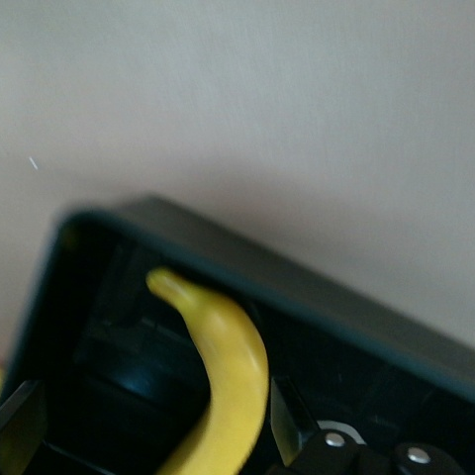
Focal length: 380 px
### Determine whether the banana at [226, 377] is within 4 centimeters of the end-effector fingertips. Return a boolean.
False

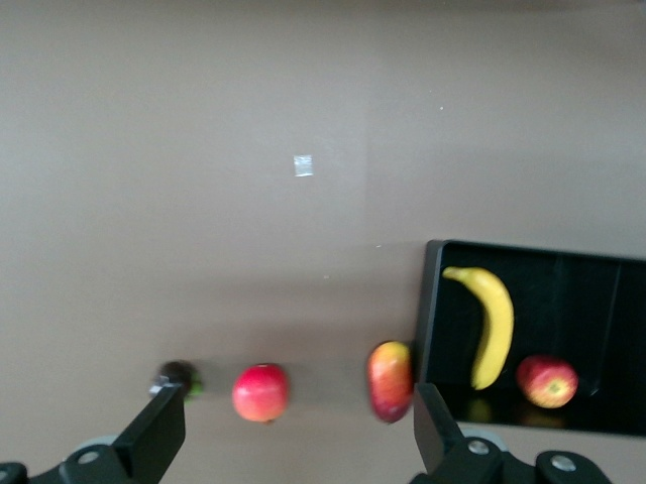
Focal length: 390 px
### Determine whether the oval fruit is within 19 centimeters of the end-effector fingertips. Return a boolean.
False

